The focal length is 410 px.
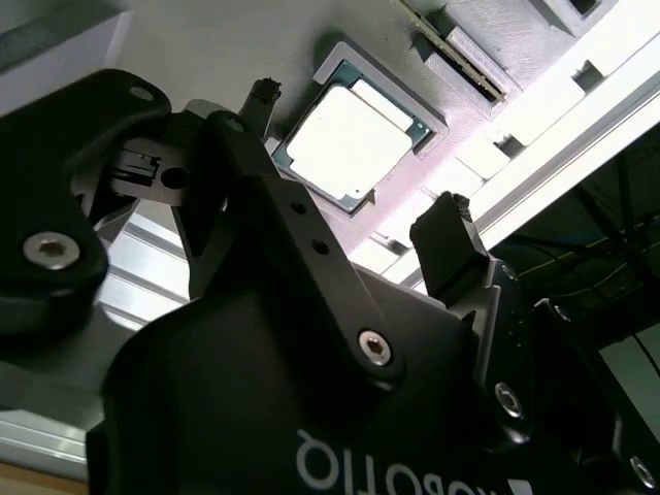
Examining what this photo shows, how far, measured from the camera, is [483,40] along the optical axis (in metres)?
0.16

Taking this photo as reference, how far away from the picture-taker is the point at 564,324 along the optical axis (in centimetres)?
11.4

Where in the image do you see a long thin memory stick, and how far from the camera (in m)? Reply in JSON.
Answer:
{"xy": [449, 51], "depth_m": 0.134}

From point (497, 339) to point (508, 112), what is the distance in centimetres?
13.2

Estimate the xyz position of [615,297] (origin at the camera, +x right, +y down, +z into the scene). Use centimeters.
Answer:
(102.4, 18.3, 143.9)

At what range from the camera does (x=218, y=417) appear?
0.185 ft

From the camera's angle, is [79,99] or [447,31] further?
[447,31]

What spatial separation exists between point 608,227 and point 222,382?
1149 millimetres

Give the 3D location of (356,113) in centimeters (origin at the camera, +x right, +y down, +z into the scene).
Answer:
(1.2, -5.4, 16.7)

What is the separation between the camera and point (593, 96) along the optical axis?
0.18 m

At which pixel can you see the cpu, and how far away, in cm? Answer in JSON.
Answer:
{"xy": [348, 139], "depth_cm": 17.5}

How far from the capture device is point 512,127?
7.40 inches

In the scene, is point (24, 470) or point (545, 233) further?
point (545, 233)

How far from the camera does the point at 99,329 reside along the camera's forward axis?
0.07 meters

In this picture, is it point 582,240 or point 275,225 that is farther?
point 582,240

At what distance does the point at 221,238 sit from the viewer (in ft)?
0.34

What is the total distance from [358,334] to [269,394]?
0.02 metres

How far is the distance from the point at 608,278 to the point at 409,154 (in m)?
1.53

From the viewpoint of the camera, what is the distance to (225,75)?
16.8 cm
